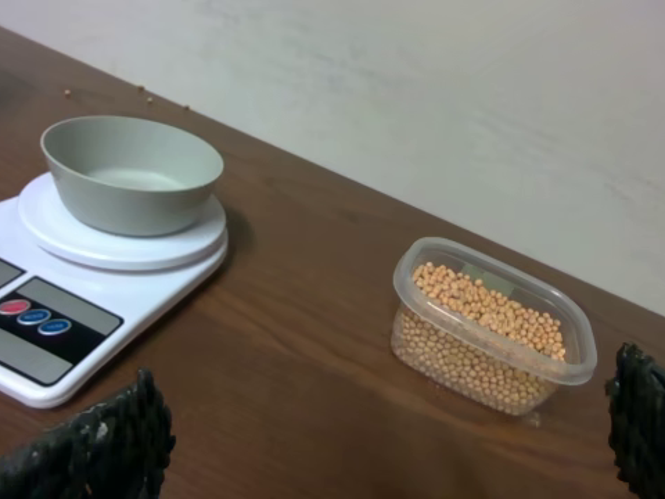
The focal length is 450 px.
Sorting the image centre and the bowl seen at (136,171) by x ascending, which comes first, the object or the centre? the object
If this image were projected onto a see-through screen, is the scale seen at (56,289) on the left or right for viewers behind the screen? right
